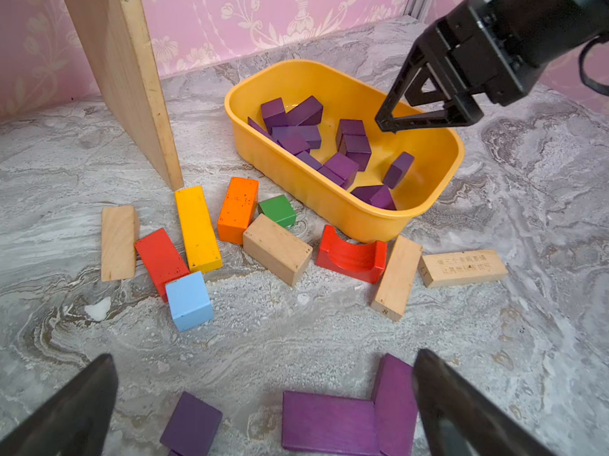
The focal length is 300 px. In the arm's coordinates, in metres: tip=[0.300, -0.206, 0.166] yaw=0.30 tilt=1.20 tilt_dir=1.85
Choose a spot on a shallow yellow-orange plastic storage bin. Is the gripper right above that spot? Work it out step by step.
Shallow yellow-orange plastic storage bin: at (294, 78)
Going straight down, the gripper lands at: (253, 430)
Offset right in the picture ~ 0.046 m
Offset up in the picture ~ 0.362 m
Picture right, in the arm's axes = (cos(yaw), sin(yaw)) = (cos(0.30), sin(0.30)) = (0.955, 0.296)
Picture up, in the arm's axes = (-sin(yaw), cos(yaw)) = (-0.296, 0.955)
Move = offset right * picture right + offset up * picture up = 0.046 * (0.955, 0.296) + 0.362 * (-0.296, 0.955) = (-0.063, 0.359) m
Goal = tip + move = (0.300, -0.206) + (-0.063, 0.359) = (0.237, 0.153) m
Distance to move = sqrt((-0.063)**2 + 0.359**2) = 0.364 m
Lined up (within 0.02 m)? 0.364 >= 0.02, so no
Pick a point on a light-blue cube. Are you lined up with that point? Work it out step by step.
Light-blue cube: at (190, 304)
Going straight down, the gripper lands at: (253, 430)
Offset right in the picture ~ -0.052 m
Offset up in the picture ~ 0.071 m
Picture right, in the arm's axes = (cos(yaw), sin(yaw)) = (cos(0.30), sin(0.30)) = (0.955, 0.296)
Picture up, in the arm's axes = (-sin(yaw), cos(yaw)) = (-0.296, 0.955)
Move = offset right * picture right + offset up * picture up = -0.052 * (0.955, 0.296) + 0.071 * (-0.296, 0.955) = (-0.071, 0.052) m
Goal = tip + move = (0.300, -0.206) + (-0.071, 0.052) = (0.229, -0.154) m
Distance to move = sqrt((-0.071)**2 + 0.052**2) = 0.088 m
Lined up (within 0.02 m)? 0.088 >= 0.02, so no
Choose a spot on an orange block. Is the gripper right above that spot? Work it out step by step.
Orange block: at (240, 200)
Going straight down, the gripper lands at: (253, 430)
Offset right in the picture ~ -0.019 m
Offset up in the picture ~ 0.170 m
Picture right, in the arm's axes = (cos(yaw), sin(yaw)) = (cos(0.30), sin(0.30)) = (0.955, 0.296)
Picture up, in the arm's axes = (-sin(yaw), cos(yaw)) = (-0.296, 0.955)
Move = offset right * picture right + offset up * picture up = -0.019 * (0.955, 0.296) + 0.170 * (-0.296, 0.955) = (-0.068, 0.157) m
Goal = tip + move = (0.300, -0.206) + (-0.068, 0.157) = (0.232, -0.049) m
Distance to move = sqrt((-0.068)**2 + 0.157**2) = 0.171 m
Lined up (within 0.02 m)? 0.171 >= 0.02, so no
